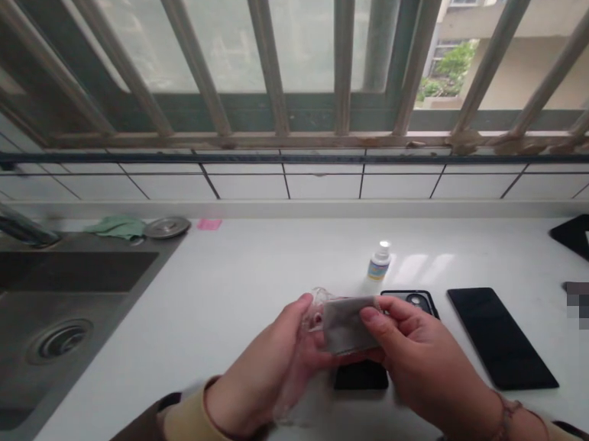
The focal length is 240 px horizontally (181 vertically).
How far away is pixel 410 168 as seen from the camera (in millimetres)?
438

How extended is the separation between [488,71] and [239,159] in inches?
16.32

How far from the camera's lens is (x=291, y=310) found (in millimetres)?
240

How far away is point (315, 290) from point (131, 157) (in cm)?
46.1

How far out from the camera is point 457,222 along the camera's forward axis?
463 millimetres

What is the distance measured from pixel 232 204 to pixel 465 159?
47.0 cm

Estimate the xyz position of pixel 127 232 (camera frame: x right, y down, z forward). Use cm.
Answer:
(-33.3, 3.5, 55.5)

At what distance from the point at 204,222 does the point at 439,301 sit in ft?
1.659

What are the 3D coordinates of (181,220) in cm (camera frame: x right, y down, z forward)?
(-23.6, 0.4, 57.0)

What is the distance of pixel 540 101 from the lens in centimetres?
33.3

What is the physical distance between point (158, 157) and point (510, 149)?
0.618m

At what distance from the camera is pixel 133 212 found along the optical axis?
0.592 meters

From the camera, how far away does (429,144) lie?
393mm

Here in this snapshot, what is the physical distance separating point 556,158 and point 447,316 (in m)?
0.420

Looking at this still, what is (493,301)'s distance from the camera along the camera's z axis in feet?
1.051

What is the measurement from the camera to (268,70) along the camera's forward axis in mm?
365

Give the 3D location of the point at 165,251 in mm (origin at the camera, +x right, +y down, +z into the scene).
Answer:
(-241, 81, 506)

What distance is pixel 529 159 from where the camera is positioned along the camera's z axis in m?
0.388
